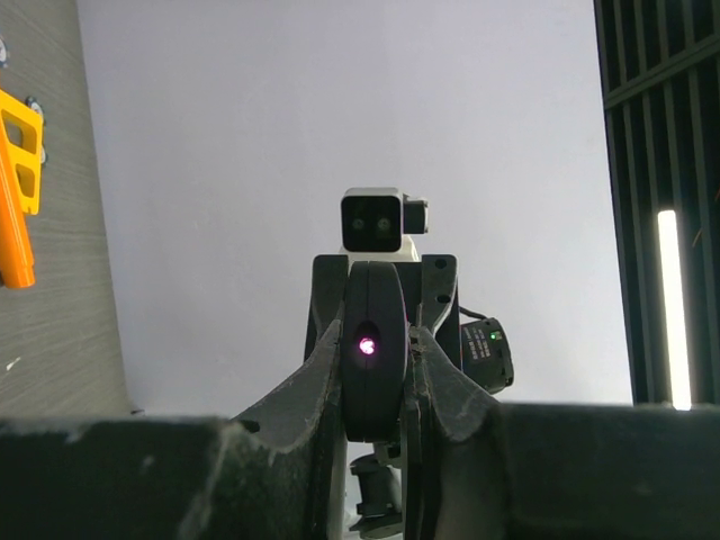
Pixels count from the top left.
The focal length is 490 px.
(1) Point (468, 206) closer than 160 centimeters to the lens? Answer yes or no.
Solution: yes
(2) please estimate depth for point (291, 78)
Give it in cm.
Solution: 85.4 centimeters
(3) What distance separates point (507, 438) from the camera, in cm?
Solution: 3.5 centimeters
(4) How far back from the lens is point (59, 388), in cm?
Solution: 59.5 centimeters
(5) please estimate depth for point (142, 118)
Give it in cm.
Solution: 82.7 centimeters
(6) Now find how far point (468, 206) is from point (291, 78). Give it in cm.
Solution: 38.8 centimeters
